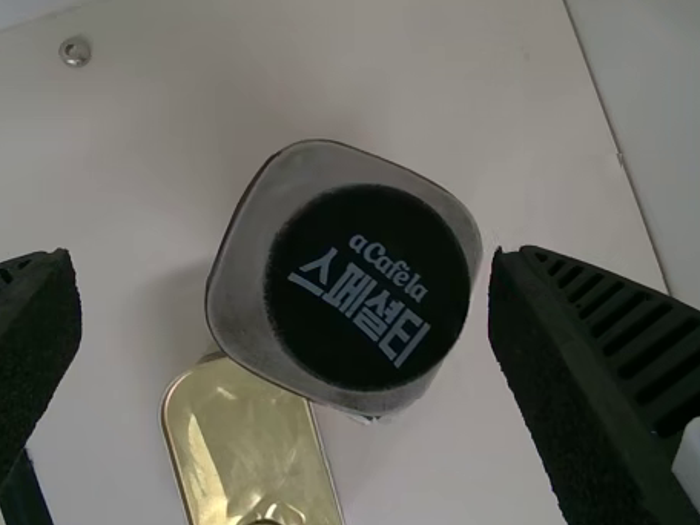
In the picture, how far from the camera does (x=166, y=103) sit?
266 mm

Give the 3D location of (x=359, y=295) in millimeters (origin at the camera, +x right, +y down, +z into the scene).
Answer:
(2, 6, 111)

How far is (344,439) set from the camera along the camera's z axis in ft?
0.908

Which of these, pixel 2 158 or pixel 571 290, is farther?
pixel 2 158

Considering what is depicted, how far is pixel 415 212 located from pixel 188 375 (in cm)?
14.0

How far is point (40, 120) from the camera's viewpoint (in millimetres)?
261

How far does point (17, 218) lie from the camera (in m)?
0.261

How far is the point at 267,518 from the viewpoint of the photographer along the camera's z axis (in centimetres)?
22.7

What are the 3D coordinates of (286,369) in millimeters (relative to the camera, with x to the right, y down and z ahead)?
(-15, 25, 146)

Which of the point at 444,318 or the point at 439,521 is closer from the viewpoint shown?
the point at 444,318

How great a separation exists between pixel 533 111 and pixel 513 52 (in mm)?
29

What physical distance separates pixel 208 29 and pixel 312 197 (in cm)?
19.1

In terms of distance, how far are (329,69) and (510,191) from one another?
0.332ft

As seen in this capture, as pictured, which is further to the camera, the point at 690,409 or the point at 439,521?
the point at 439,521

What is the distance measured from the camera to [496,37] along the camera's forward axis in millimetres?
280

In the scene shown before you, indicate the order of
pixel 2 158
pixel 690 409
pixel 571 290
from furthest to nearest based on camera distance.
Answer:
pixel 2 158
pixel 571 290
pixel 690 409

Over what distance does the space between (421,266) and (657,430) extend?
1.95 inches

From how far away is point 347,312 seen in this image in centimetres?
11.1

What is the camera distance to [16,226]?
10.28 inches

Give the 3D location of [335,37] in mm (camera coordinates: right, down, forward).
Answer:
(-7, -104, 273)

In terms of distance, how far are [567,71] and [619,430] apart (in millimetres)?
250

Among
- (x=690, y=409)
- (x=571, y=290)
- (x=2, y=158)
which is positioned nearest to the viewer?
(x=690, y=409)

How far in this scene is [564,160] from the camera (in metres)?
0.285
